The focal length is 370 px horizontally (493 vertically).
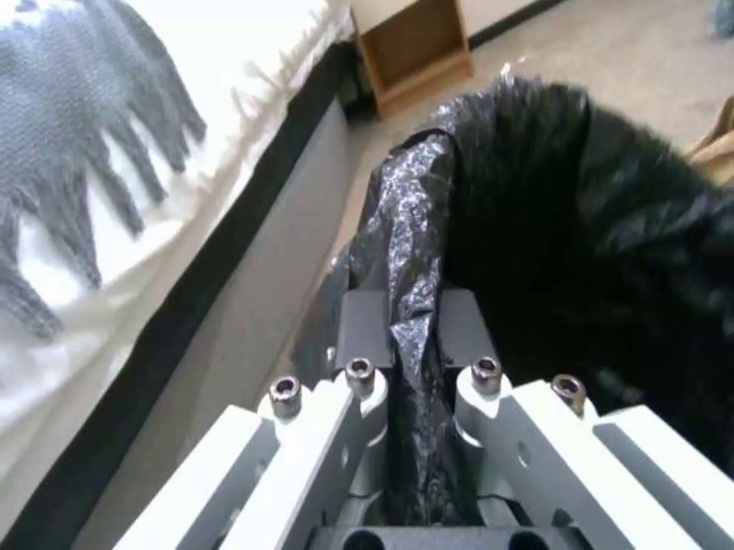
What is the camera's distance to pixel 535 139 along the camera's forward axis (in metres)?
0.164

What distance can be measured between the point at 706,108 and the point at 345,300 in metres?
0.931

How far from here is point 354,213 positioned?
1.117m

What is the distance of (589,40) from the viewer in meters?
1.223

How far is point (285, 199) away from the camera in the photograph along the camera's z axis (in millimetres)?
867

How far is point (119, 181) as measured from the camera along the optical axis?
435 millimetres

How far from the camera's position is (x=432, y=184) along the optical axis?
0.124 metres

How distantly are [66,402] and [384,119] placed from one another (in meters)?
1.437

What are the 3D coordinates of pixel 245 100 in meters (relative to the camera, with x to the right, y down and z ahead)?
(-0.237, -0.258, 0.718)

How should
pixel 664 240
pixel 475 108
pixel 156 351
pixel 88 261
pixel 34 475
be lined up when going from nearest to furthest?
pixel 475 108 → pixel 664 240 → pixel 34 475 → pixel 88 261 → pixel 156 351

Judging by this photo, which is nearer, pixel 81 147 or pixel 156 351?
pixel 81 147

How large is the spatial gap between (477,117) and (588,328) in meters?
0.111

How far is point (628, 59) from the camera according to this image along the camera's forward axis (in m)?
1.007

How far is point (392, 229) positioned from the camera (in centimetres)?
11.6

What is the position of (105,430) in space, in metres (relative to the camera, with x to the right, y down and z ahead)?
(-0.308, 0.133, 0.437)

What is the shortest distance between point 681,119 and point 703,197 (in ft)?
2.487

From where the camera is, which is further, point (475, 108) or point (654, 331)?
point (654, 331)

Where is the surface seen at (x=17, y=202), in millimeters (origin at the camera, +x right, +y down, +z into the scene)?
(-326, -53, 346)

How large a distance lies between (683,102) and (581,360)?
32.87 inches

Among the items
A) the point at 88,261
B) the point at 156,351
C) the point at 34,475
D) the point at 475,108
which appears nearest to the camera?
the point at 475,108

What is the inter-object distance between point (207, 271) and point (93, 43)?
0.876ft

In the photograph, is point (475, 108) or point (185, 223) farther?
point (185, 223)

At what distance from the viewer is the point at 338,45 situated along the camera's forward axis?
1476 mm
